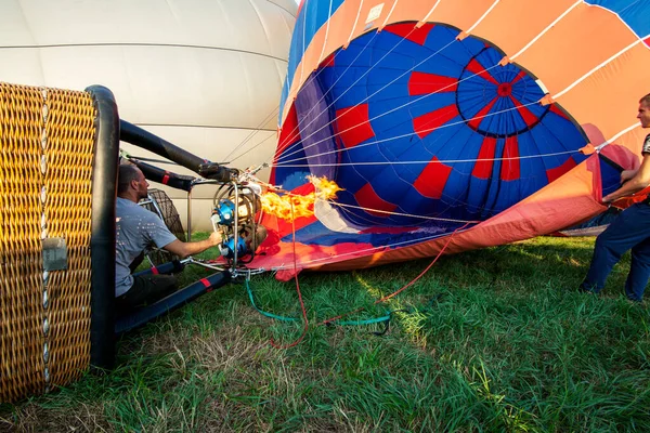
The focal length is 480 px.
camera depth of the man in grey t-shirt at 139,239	3.02 m
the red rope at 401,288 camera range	3.81 m
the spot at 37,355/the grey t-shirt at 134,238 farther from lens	the grey t-shirt at 134,238
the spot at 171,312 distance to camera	3.11 m
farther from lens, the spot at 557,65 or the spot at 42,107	the spot at 557,65
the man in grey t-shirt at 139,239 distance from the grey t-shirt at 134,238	0.03 m
